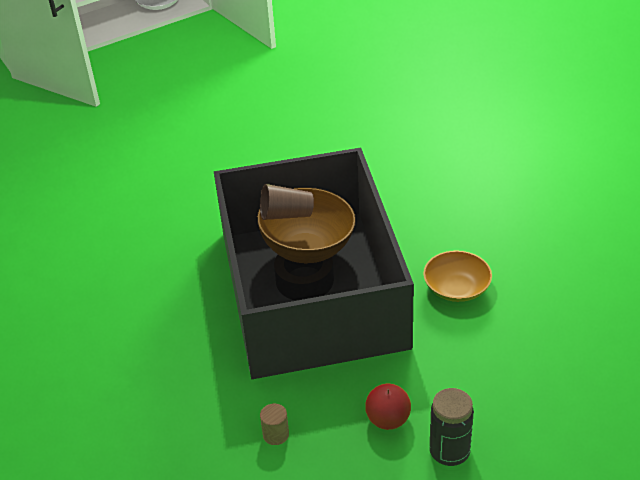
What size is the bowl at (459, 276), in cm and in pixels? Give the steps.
Physical span ≈ 12.9 cm
Opposite edges: (424, 276), (491, 276)
Apparent span = 491 - 424 = 67 px
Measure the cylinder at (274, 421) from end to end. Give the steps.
Physical span ≈ 7.0 cm
Opposite edges: (272, 404), (277, 444)
Apparent span = √((277 - 272)² + (444 - 404)²) = 40 px
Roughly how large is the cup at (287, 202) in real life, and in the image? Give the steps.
Physical span ≈ 10.7 cm
Opposite edges: (260, 202), (313, 202)
Apparent span = 313 - 260 = 53 px
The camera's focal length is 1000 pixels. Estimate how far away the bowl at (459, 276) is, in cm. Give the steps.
Distance from the camera = focal length · physical span / apparent span = 1000 · 12.9 / 67 = 192.5 cm
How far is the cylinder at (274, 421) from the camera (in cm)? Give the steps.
Distance from the camera = focal length · physical span / apparent span = 1000 · 7.0 / 40 = 175.0 cm
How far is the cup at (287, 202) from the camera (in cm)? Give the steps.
Distance from the camera = focal length · physical span / apparent span = 1000 · 10.7 / 53 = 201.9 cm
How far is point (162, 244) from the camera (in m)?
2.079
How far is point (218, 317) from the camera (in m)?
1.918
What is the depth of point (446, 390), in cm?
159.8
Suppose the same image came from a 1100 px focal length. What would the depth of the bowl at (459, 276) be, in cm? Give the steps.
Distance from the camera = focal length · physical span / apparent span = 1100 · 12.9 / 67 = 211.8 cm
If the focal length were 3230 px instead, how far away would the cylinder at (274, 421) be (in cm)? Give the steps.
Distance from the camera = focal length · physical span / apparent span = 3230 · 7.0 / 40 = 565.2 cm
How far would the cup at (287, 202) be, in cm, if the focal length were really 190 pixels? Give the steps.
Distance from the camera = focal length · physical span / apparent span = 190 · 10.7 / 53 = 38.4 cm
